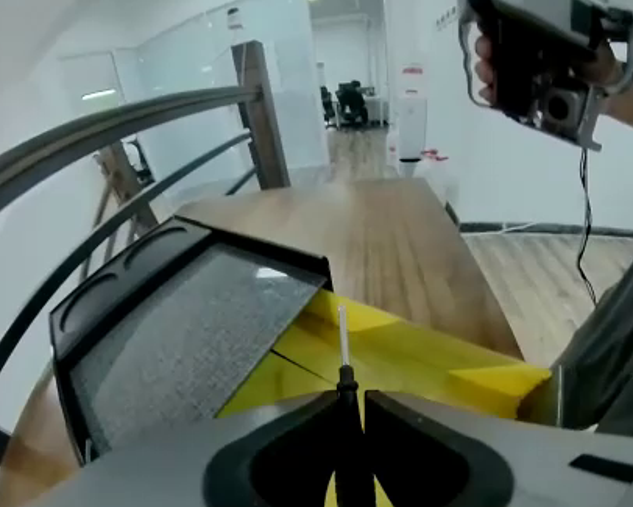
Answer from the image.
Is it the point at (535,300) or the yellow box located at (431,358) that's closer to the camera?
the yellow box located at (431,358)
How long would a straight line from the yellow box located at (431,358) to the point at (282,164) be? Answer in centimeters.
155.8 centimeters
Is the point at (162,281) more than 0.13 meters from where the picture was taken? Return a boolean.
true
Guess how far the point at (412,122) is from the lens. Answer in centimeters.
218.3 centimeters
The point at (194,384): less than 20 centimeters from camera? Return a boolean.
true
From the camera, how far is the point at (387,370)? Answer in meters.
0.160 meters
